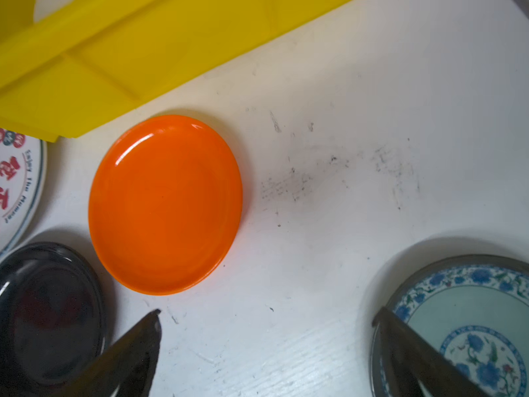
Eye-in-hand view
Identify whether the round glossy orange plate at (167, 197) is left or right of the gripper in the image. Left.
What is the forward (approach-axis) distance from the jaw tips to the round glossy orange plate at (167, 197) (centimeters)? 13.2 cm.
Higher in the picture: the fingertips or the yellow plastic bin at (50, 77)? The yellow plastic bin at (50, 77).
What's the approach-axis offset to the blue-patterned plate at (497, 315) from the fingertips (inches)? 1.7 in.
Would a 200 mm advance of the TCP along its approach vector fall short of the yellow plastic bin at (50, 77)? No.
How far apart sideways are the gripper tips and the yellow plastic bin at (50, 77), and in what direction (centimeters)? Left 16.9 cm.
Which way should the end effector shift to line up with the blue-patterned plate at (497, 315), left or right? Right.
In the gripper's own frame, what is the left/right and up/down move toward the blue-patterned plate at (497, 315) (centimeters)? Right 16.5 cm; down 5.7 cm.
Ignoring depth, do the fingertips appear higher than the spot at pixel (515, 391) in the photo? Yes.
